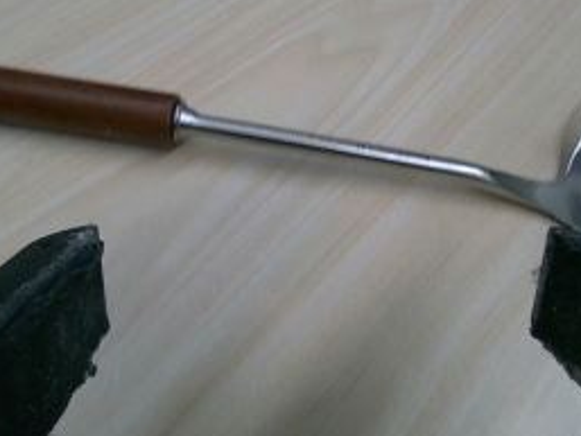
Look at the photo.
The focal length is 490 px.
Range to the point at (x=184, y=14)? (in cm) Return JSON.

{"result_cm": 20.2}

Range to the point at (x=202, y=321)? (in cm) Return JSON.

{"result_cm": 14.1}

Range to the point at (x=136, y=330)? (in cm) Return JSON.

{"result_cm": 13.8}

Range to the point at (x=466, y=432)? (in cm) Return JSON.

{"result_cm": 13.3}

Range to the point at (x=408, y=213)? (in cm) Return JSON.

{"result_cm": 16.4}

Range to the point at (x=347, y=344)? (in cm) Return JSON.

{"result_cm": 14.1}

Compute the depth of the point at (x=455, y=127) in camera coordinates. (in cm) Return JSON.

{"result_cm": 18.4}

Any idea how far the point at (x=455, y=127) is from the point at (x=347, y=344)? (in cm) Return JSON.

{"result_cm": 9.3}

